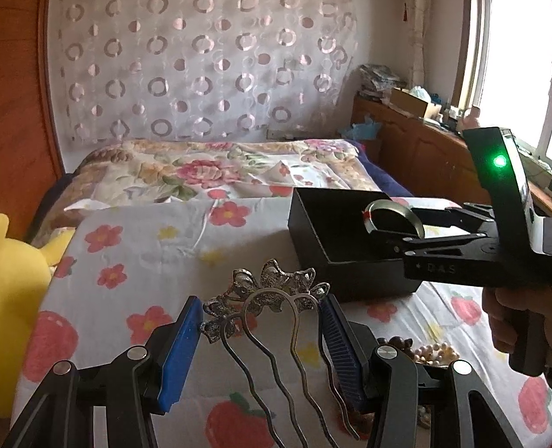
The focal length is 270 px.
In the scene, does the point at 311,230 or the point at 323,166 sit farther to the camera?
the point at 323,166

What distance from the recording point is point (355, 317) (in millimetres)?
233

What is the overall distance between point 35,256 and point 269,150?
1.073 meters

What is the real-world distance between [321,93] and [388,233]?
2011 millimetres

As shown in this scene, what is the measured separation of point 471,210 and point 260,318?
9.10 inches

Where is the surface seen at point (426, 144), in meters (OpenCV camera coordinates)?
(0.936, -0.496, 1.428)

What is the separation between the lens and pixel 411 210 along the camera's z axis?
0.874 feet

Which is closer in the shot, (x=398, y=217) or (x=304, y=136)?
(x=398, y=217)

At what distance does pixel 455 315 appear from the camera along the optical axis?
0.778ft

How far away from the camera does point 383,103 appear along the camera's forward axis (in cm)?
178.2

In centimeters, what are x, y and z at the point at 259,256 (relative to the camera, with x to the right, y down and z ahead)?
(-1.7, 3.5, 28.8)

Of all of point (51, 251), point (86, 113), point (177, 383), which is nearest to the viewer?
point (177, 383)

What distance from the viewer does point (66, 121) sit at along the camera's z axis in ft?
4.694

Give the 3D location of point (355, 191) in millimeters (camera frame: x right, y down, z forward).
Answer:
(96, -40, 313)

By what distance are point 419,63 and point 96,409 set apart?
7.824 ft

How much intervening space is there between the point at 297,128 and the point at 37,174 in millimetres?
1816

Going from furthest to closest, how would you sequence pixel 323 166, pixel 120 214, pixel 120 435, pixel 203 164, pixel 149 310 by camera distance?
pixel 323 166
pixel 203 164
pixel 120 214
pixel 149 310
pixel 120 435

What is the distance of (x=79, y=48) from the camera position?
3.847 feet

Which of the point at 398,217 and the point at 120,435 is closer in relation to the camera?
the point at 120,435

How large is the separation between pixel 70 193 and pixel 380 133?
1.939 meters

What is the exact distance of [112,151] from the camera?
3.351 feet

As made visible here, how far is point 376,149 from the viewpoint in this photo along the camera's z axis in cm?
183.0

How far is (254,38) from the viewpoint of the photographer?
1.566m
